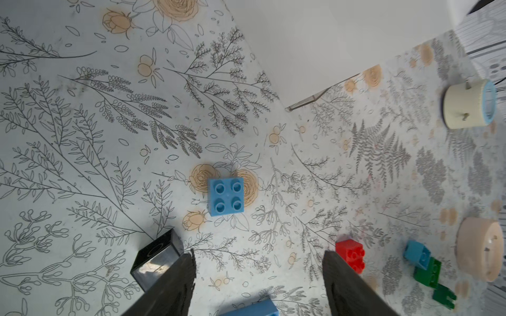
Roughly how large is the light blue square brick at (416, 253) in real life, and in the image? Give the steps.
Physical size: about 4.3 cm
Opposite edges: (405, 249), (429, 259)
Apparent size = sqrt((429 - 405)^2 + (259 - 249)^2) = 26 px
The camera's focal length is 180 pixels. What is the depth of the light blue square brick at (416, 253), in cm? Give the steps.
Depth = focal length * physical size / apparent size = 180 * 4.3 / 26 = 29.8 cm
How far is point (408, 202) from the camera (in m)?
0.32
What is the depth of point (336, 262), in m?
0.08
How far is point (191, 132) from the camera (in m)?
0.17
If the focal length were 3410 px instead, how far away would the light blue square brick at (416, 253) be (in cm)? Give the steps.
Depth = focal length * physical size / apparent size = 3410 * 4.3 / 26 = 564.0 cm
